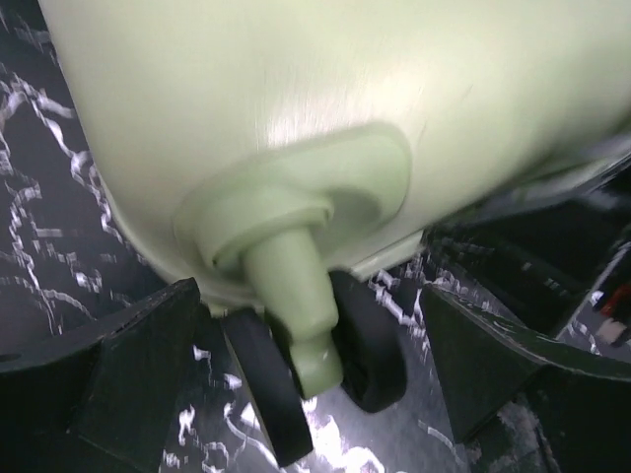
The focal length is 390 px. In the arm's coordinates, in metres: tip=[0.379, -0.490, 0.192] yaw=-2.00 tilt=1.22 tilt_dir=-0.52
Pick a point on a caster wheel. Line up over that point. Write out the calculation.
Caster wheel: pixel (365, 334)
Spot straight below the gripper: (312, 289)
Gap right in the picture ~ 0.013 m
Gap up in the picture ~ -0.018 m
Picture right, in the arm's axes = (cos(yaw), sin(yaw)) = (cos(-2.00), sin(-2.00)) = (-0.416, -0.909)
Picture up, in the arm's axes = (-sin(yaw), cos(yaw)) = (0.909, -0.416)
Move = gap right * picture right + gap up * picture up = 0.013 * (-0.416, -0.909) + (-0.018) * (0.909, -0.416) = (-0.022, -0.004) m
New position = tip + move = (0.379, -0.490) + (-0.022, -0.004) = (0.357, -0.494) m
Length of the move = sqrt((-0.022)**2 + (-0.004)**2) = 0.022 m
Lined up before moving (within 0.02 m)? 0.022 >= 0.02, so no
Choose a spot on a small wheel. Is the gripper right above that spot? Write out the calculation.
Small wheel: pixel (266, 374)
Spot straight below the gripper: (312, 289)
Gap right in the picture ~ -0.018 m
Gap up in the picture ~ -0.031 m
Picture right, in the arm's axes = (cos(yaw), sin(yaw)) = (cos(-2.00), sin(-2.00)) = (-0.416, -0.909)
Picture up, in the arm's axes = (-sin(yaw), cos(yaw)) = (0.909, -0.416)
Move = gap right * picture right + gap up * picture up = -0.018 * (-0.416, -0.909) + (-0.031) * (0.909, -0.416) = (-0.021, 0.029) m
New position = tip + move = (0.379, -0.490) + (-0.021, 0.029) = (0.358, -0.461) m
Length of the move = sqrt((-0.021)**2 + 0.029**2) = 0.036 m
Lined up (within 0.02 m)? 0.036 >= 0.02, so no
